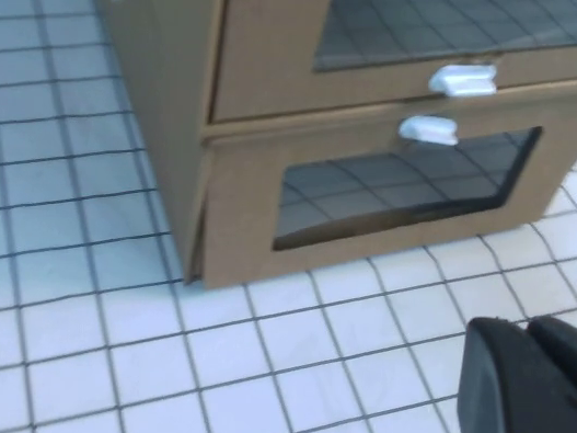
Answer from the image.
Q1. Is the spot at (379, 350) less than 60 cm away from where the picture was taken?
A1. yes

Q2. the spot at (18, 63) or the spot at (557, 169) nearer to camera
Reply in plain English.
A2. Looking at the spot at (18, 63) and the spot at (557, 169), what sits nearer the lens is the spot at (557, 169).

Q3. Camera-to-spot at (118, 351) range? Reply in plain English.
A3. The spot at (118, 351) is at a depth of 41 cm.

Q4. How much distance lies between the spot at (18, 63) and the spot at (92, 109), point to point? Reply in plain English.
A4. The distance from the spot at (18, 63) to the spot at (92, 109) is 8 cm.

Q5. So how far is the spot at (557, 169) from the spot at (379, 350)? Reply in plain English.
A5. The distance from the spot at (557, 169) to the spot at (379, 350) is 18 cm.

